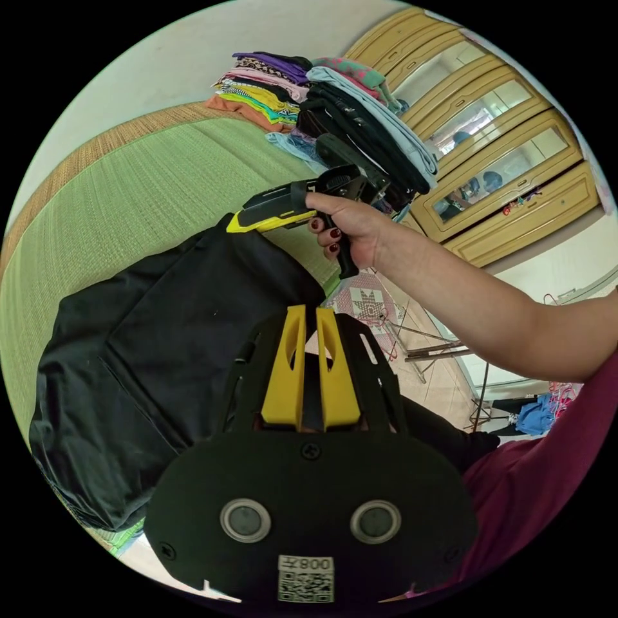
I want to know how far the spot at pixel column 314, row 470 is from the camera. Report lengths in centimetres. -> The camera is separated from the spot at pixel column 314, row 470 by 4.3 cm.
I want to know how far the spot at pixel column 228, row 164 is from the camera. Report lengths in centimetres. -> The camera is separated from the spot at pixel column 228, row 164 by 43.4 cm.
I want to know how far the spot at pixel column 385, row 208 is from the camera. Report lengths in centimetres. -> The camera is separated from the spot at pixel column 385, row 208 by 71.1 cm.
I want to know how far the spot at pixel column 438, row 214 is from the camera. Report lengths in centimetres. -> The camera is separated from the spot at pixel column 438, row 214 by 168.0 cm.
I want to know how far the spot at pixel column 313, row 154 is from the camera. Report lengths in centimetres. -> The camera is separated from the spot at pixel column 313, row 154 by 59.3 cm.
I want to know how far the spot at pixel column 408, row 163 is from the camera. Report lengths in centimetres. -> The camera is separated from the spot at pixel column 408, row 163 by 49.1 cm.
